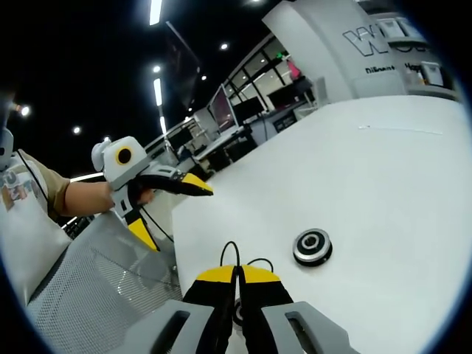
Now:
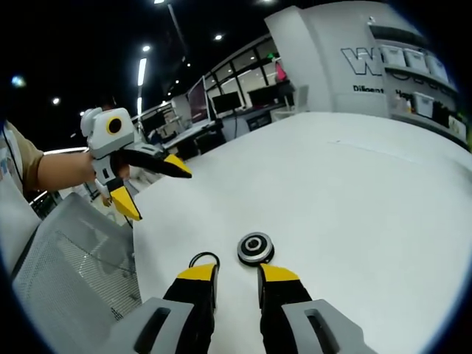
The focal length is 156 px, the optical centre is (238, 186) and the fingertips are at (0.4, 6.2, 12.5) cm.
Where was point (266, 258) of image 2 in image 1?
[324, 256]
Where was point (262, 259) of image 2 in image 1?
[321, 258]
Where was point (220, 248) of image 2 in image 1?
[271, 251]
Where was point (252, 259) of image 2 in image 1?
[310, 259]
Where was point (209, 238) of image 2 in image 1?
[257, 244]
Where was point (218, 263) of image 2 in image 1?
[271, 267]
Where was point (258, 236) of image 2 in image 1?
[315, 232]
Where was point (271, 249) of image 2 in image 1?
[329, 246]
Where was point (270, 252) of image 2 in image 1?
[328, 249]
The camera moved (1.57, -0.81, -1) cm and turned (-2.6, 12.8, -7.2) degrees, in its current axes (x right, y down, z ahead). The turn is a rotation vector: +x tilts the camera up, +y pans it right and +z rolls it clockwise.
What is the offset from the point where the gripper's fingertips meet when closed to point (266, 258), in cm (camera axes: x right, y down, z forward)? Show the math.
Match in image 1: (324, 256)
Lens distortion: too large to triangulate
Depth by eye ≈ 16.1 cm
Right of the camera ≈ 3.2 cm
Down from the camera ≈ 8.0 cm
From the fingertips = (right, down, depth) − fingertips = (3.2, 8.0, 16.1) − (0.4, 6.2, 12.5) = (2.8, 1.8, 3.6) cm
Between the fingers? no
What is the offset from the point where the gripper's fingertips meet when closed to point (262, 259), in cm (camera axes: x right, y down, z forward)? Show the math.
Match in image 1: (321, 258)
Lens distortion: too large to triangulate
Depth by eye ≈ 16.0 cm
Right of the camera ≈ 2.8 cm
Down from the camera ≈ 8.2 cm
From the fingertips = (right, down, depth) − fingertips = (2.8, 8.2, 16.0) − (0.4, 6.2, 12.5) = (2.4, 2.0, 3.5) cm
Between the fingers? no
